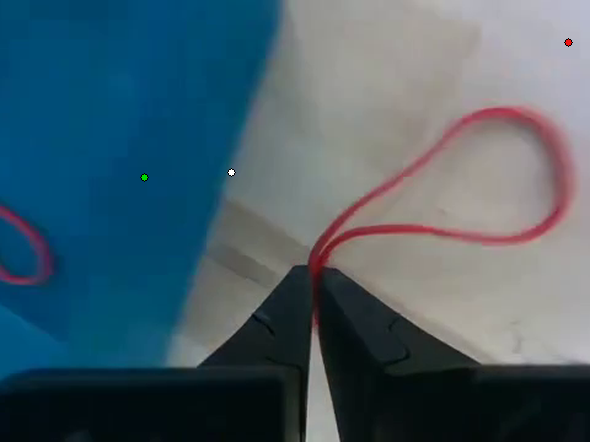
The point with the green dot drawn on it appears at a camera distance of 13.9 centimeters.
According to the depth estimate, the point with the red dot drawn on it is 9.9 centimeters from the camera.
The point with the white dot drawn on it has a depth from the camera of 13.3 centimeters.
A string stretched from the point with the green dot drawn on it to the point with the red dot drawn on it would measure 13.0 centimeters.
